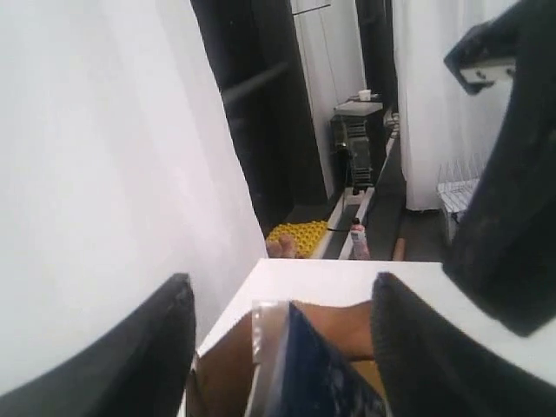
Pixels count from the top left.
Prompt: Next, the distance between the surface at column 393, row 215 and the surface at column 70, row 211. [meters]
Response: 1.64

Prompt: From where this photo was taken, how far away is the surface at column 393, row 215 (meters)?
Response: 1.95

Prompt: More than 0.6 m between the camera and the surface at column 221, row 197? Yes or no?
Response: yes

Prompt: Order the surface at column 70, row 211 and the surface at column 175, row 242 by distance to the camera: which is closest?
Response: surface at column 70, row 211

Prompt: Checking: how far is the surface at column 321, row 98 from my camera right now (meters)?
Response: 2.13

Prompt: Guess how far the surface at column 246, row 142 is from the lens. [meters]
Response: 1.96

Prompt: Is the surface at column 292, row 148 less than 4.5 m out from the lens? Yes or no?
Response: yes

